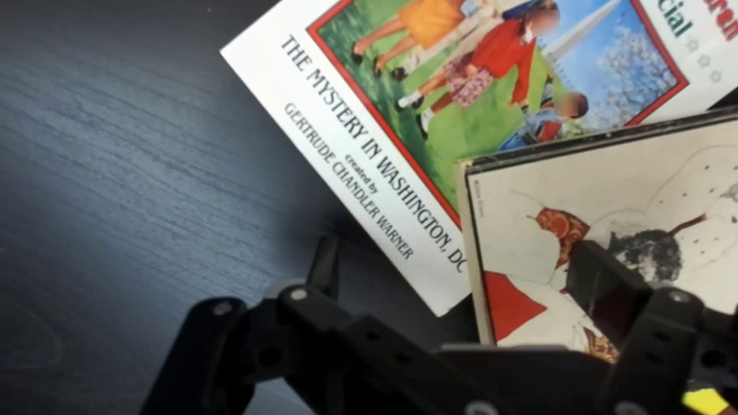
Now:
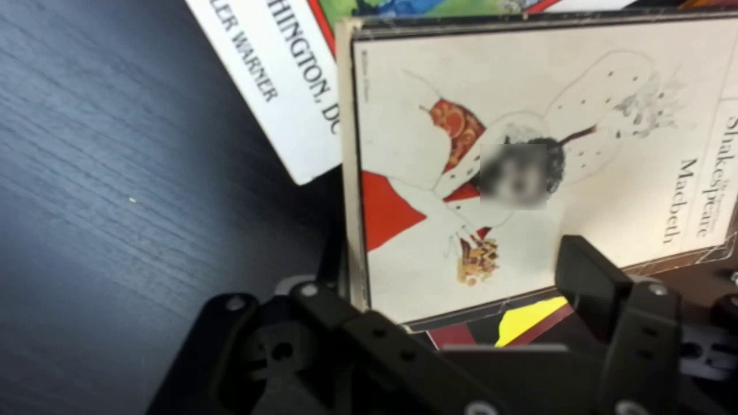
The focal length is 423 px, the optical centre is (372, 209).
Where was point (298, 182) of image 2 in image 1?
[438, 314]
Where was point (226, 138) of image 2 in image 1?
[379, 288]
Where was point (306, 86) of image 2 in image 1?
[433, 241]
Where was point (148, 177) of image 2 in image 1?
hidden
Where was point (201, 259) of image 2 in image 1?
hidden
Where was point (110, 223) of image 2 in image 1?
hidden
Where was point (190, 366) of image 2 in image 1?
on the gripper
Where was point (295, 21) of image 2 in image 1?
[418, 199]
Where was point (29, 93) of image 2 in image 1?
[253, 282]
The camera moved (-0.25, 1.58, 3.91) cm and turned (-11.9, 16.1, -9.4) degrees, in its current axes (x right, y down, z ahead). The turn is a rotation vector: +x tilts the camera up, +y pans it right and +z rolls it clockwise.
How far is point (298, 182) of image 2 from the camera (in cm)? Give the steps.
In image 1: (438, 314)
Lens distortion: small
With the camera's turn undone = (438, 314) rotated by (11.9, -16.1, 9.4) degrees = (308, 223)
Parallax in y = 223 − 182 = 41 px
Pixels from centre = 223 − 209 = 14 px
Depth = (focal length × move down − pixels from centre × move ahead) / parallax = (423 × 1.58 − 14 × 3.91) / 41 = (668.34 − 54.74) / 41 = 613.6 / 41 = 15.0 cm
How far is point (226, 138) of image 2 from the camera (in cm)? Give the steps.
In image 1: (379, 288)
Lens distortion: small
With the camera's turn undone = (379, 288) rotated by (11.9, -16.1, 9.4) degrees = (252, 190)
Parallax in y = 190 − 138 = 52 px
Pixels from centre = 190 − 209 = -19 px
Depth = (focal length × move down − pixels from centre × move ahead) / parallax = (423 × 1.58 − (-19) × 3.91) / 52 = (668.34 − (-74.29)) / 52 = 742.63 / 52 = 14.3 cm
